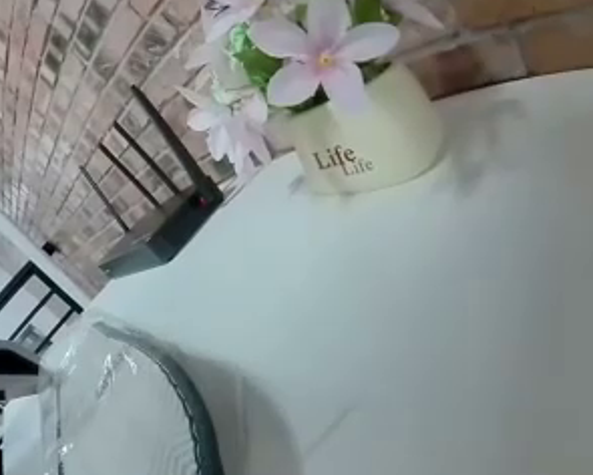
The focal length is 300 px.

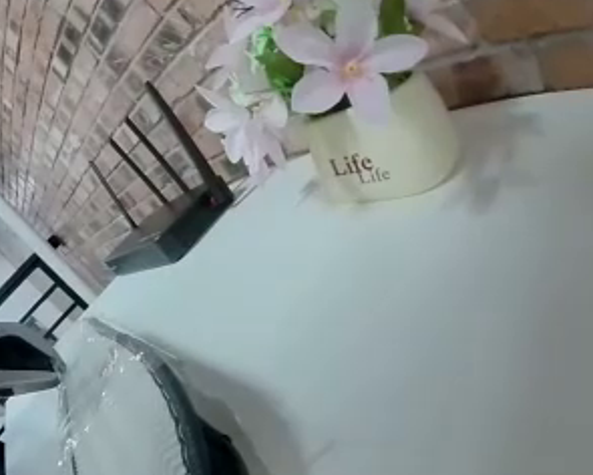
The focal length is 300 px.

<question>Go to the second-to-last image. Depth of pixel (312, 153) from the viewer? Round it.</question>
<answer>Approximately 28 centimeters.</answer>
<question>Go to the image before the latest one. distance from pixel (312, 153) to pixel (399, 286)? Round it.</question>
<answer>Approximately 15 centimeters.</answer>
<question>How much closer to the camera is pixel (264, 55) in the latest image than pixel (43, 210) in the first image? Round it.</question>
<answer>95 centimeters.</answer>
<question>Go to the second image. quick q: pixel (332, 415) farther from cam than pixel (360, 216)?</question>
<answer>Nope.</answer>
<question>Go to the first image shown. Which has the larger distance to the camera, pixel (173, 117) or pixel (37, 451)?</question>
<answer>Pixel (173, 117).</answer>
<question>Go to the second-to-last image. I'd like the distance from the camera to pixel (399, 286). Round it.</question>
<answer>Approximately 18 centimeters.</answer>
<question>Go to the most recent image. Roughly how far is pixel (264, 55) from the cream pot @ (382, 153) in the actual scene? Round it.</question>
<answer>Approximately 11 centimeters.</answer>
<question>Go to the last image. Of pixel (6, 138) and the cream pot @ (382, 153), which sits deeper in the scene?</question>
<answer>Pixel (6, 138).</answer>
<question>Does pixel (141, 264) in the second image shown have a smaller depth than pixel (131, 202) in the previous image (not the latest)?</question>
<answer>Yep.</answer>
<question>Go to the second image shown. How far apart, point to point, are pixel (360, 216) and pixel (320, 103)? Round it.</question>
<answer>Approximately 13 centimeters.</answer>
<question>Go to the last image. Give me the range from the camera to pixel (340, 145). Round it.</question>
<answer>Approximately 26 centimeters.</answer>
